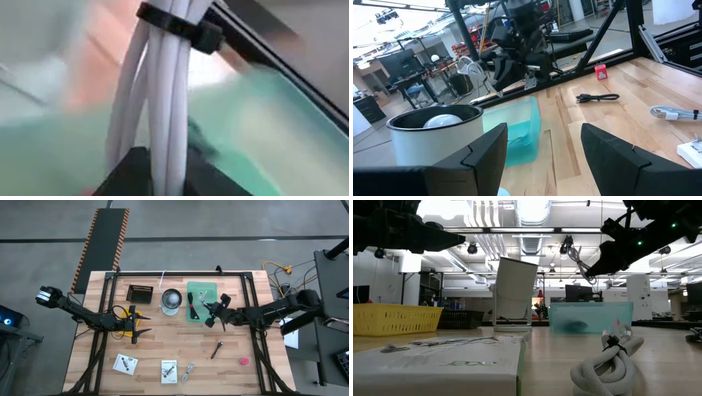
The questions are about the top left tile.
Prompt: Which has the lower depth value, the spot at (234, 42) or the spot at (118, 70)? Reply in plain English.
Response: The spot at (118, 70) sits closer.

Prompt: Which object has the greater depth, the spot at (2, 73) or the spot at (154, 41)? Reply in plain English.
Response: I think the spot at (2, 73).

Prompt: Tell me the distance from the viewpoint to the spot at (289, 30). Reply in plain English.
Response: It's 91.1 inches away.

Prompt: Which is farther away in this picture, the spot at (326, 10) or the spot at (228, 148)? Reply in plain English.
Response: The spot at (326, 10) is the farther one.

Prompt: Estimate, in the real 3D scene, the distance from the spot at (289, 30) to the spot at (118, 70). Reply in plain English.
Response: It's about 81.6 inches.

